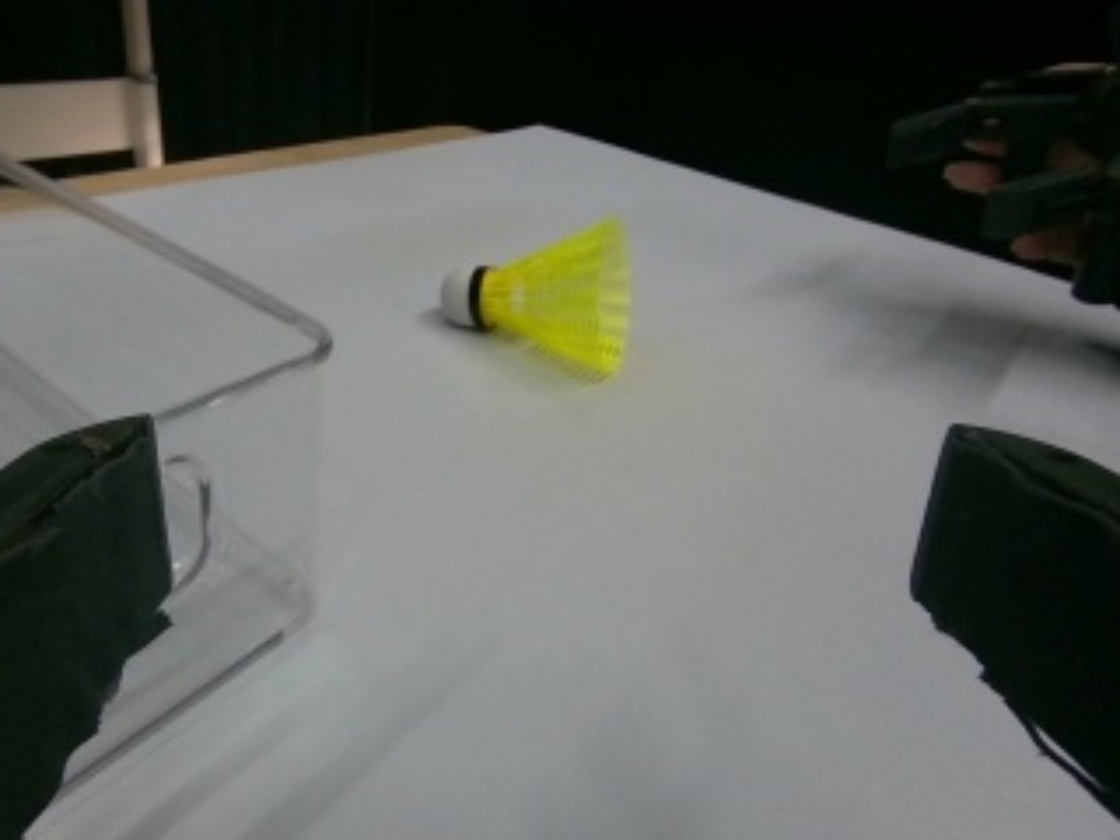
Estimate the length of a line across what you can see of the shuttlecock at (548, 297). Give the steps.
True span ~ 8.1 cm
Edges: (442, 297), (628, 297)
Span in pixels = 628 - 442 = 186 px
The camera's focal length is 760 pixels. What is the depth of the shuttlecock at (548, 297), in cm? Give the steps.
Depth = focal length * true span / span in pixels = 760 * 8.1 / 186 = 33.1 cm
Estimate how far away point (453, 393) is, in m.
0.299
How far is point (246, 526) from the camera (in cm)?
16.1
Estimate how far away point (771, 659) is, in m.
0.205
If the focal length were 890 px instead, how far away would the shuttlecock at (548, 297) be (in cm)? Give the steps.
Depth = focal length * true span / span in pixels = 890 * 8.1 / 186 = 38.8 cm
